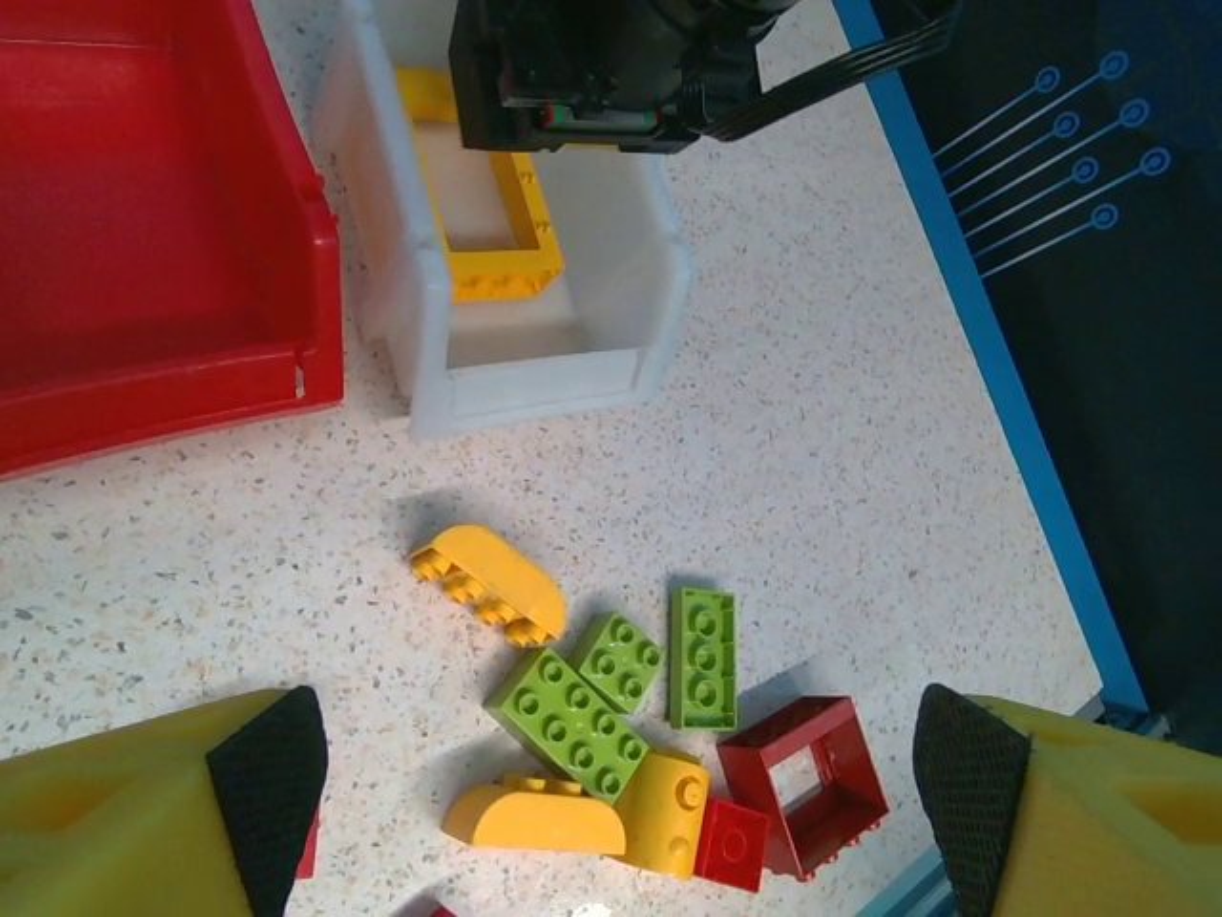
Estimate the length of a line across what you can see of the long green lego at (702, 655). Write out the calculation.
True size ≈ 6.4 cm
Endpoints: (702, 589), (702, 728)
Size in the image = 728 - 589 = 139 px
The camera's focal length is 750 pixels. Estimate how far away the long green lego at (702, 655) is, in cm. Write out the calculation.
Distance from the camera = focal length × true size / size in the image = 750 × 6.4 / 139 = 34.5 cm
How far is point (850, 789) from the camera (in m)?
0.372
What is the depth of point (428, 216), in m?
0.259
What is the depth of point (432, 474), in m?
0.316
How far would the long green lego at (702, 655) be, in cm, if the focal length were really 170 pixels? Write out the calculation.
Distance from the camera = focal length × true size / size in the image = 170 × 6.4 / 139 = 7.8 cm
